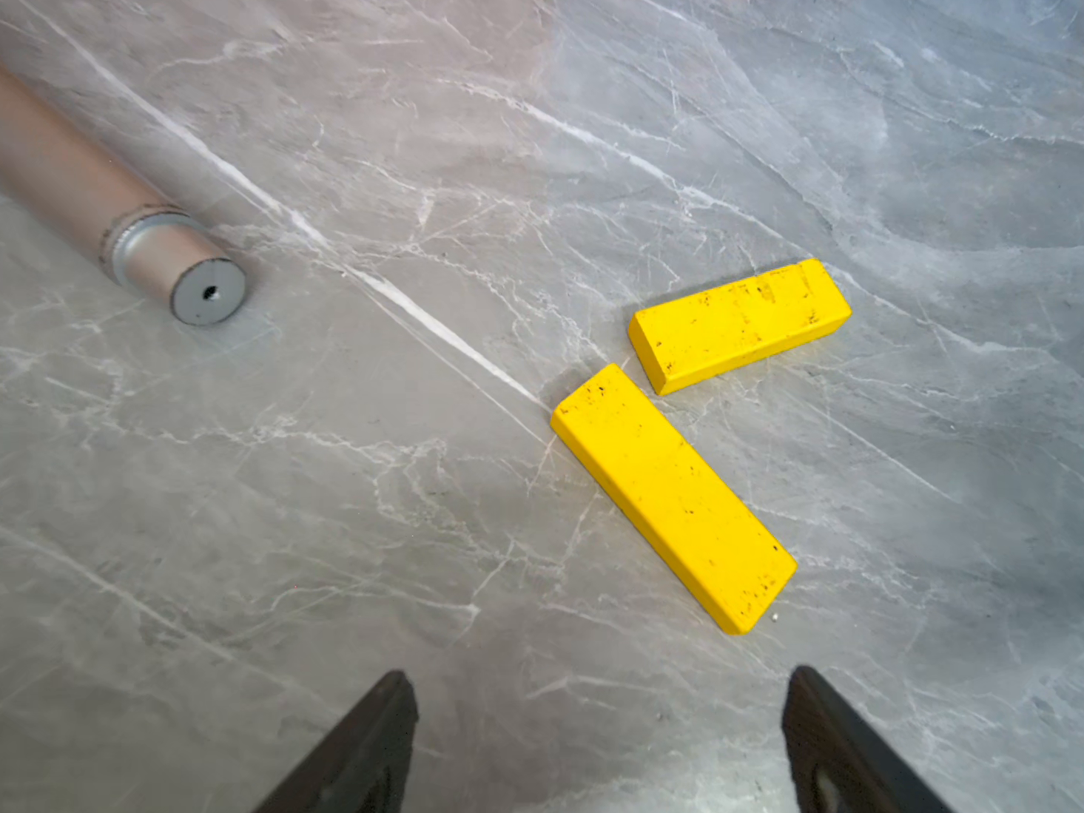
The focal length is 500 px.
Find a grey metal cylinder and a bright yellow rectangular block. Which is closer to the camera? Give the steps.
Grey metal cylinder: at (123, 238), depth: about 15.4 cm
Bright yellow rectangular block: at (715, 331), depth: about 19.3 cm
Depths: 15.4 < 19.3
Closer to the camera: grey metal cylinder
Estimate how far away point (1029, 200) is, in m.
0.280
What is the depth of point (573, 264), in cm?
21.3
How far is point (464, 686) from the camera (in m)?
0.147
